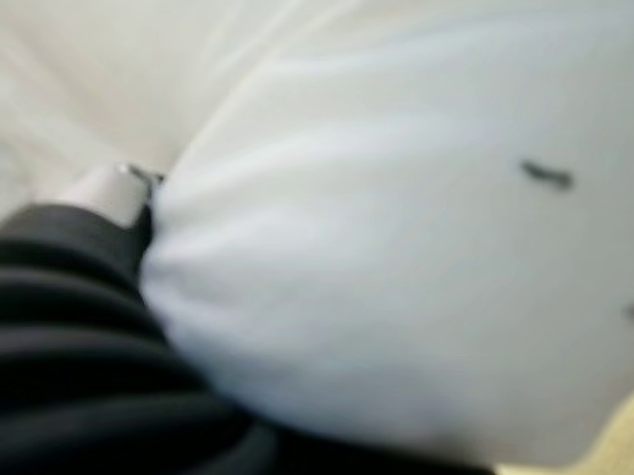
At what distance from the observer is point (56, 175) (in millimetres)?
222

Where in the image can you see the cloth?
[406,268]

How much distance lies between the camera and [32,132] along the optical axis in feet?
0.727

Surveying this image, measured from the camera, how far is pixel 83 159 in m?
0.227

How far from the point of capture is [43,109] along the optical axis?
0.225 m

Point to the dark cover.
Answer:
[39,366]
